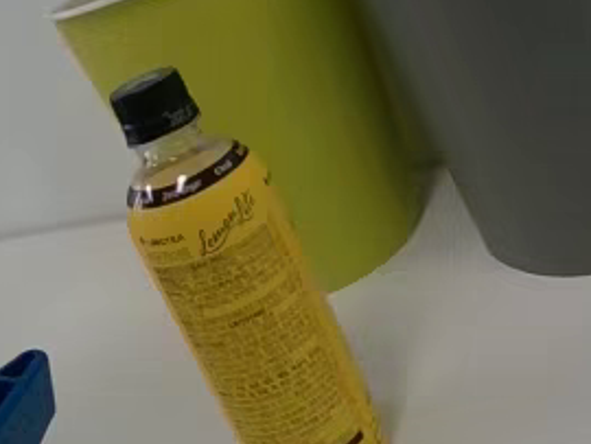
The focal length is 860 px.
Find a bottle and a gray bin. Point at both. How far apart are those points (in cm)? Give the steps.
Bottle: at (213, 230), depth: about 33.6 cm
Gray bin: at (552, 20), depth: about 41.0 cm
Gap across the image: about 17.4 cm
Depth gap = 41.0 - 33.6 = 7.4 cm
Total distance = sqrt(gap across the image^2 + depth gap^2) = sqrt(17.4^2 + 7.4^2) = 18.9 cm
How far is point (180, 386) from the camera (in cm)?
52.4
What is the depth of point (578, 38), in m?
0.414
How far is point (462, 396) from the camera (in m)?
0.423
